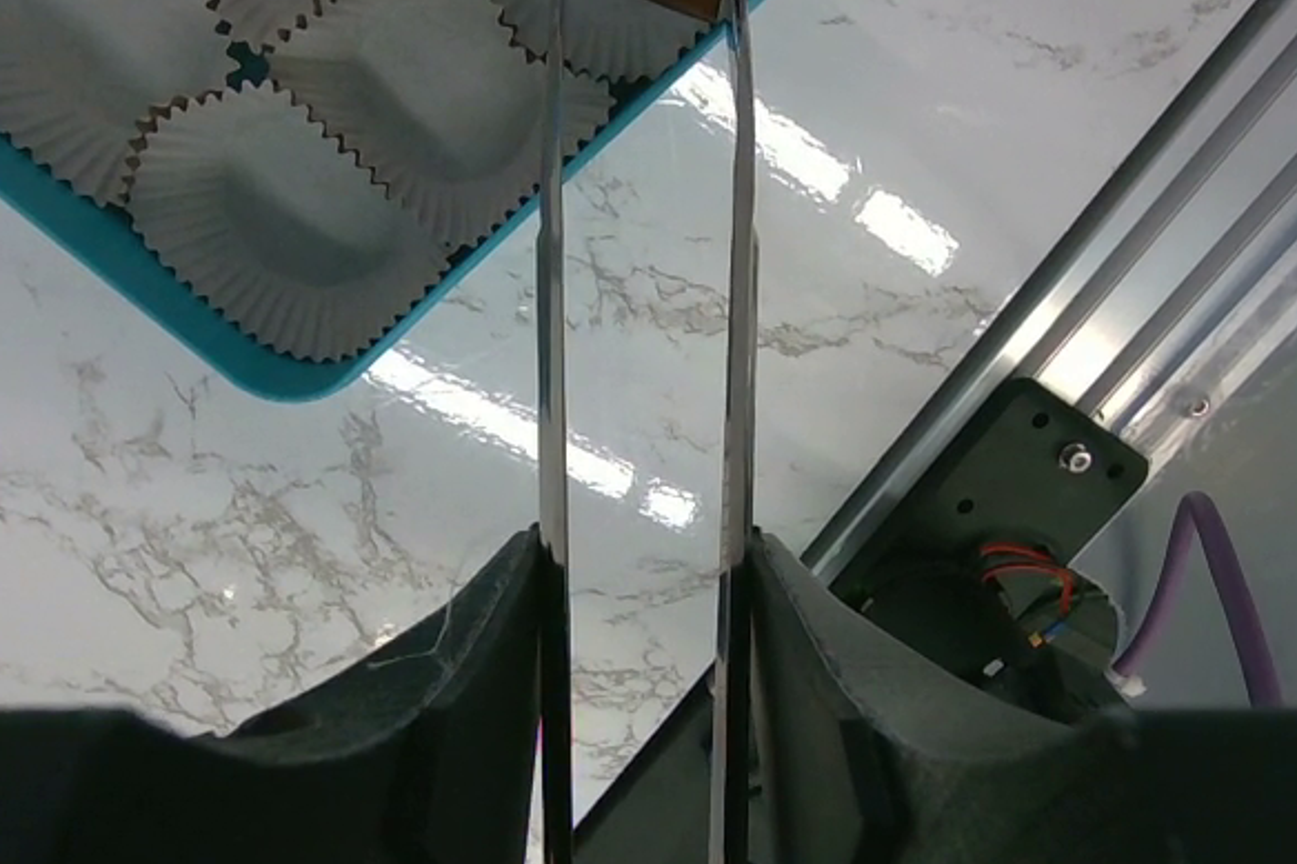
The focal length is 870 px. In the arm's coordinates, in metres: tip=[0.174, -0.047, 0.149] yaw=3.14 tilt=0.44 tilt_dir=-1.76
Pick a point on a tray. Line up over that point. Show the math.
Tray: pixel (98, 236)
Going straight down, the gripper lands at: (608, 306)
Gap right in the picture: about -0.126 m
Gap up in the picture: about 0.037 m
Picture right, in the arm's axes = (cos(yaw), sin(yaw)) = (cos(3.14), sin(3.14)) = (-1.000, 0.002)
Picture up, in the arm's axes = (-sin(yaw), cos(yaw)) = (-0.002, -1.000)
Move = gap right * picture right + gap up * picture up = -0.126 * (-1.000, 0.002) + 0.037 * (-0.002, -1.000) = (0.126, -0.037) m
Goal = tip + move = (0.174, -0.047) + (0.126, -0.037) = (0.300, -0.084) m
Length of the move = sqrt(0.126^2 + (-0.037)^2) = 0.131 m
Lined up already (within 0.02 m)? 0.131 >= 0.02, so no
